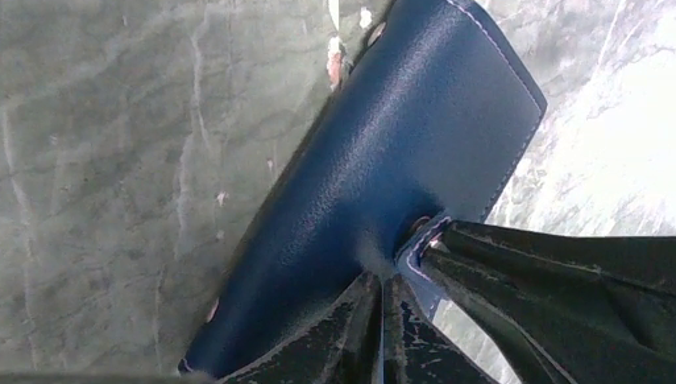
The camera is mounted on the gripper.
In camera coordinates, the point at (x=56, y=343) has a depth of 0.117 m.
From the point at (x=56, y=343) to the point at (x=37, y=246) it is 0.022 m.
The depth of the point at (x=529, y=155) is 0.201 m.
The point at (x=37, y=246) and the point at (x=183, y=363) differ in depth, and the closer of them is the point at (x=37, y=246).
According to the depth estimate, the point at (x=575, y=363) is 0.099 m from the camera.
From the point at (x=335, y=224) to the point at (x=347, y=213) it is 0.004 m.
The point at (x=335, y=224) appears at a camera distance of 0.137 m.
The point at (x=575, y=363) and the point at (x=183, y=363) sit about 0.089 m from each other.
